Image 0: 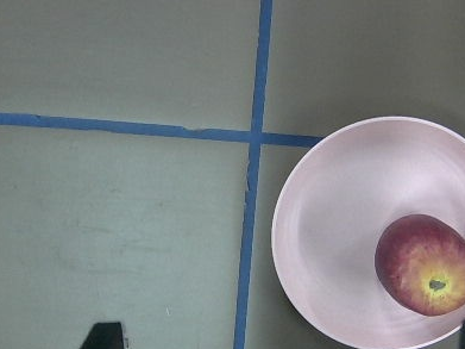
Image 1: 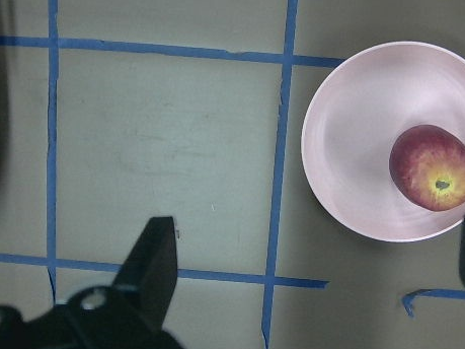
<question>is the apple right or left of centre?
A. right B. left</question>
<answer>A</answer>
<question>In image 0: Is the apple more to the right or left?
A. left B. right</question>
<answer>B</answer>
